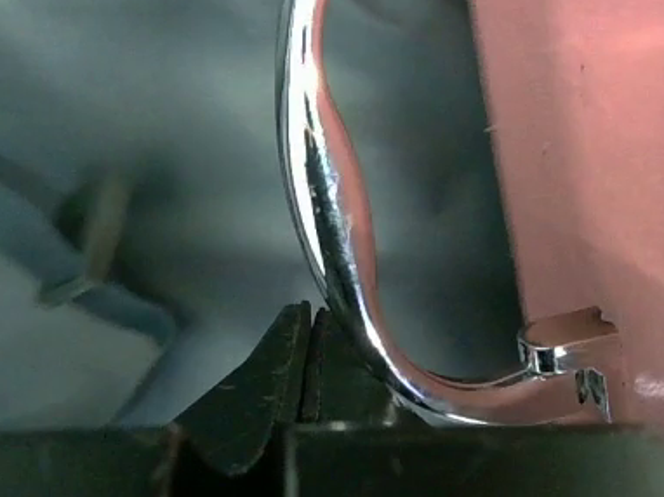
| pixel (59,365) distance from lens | 0.17 metres. |
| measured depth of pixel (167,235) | 0.17 metres. |
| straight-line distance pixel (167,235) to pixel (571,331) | 0.10 metres. |
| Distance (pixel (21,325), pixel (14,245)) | 0.02 metres. |
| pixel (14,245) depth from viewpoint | 0.17 metres. |
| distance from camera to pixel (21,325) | 0.17 metres. |
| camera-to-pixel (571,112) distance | 0.10 metres. |
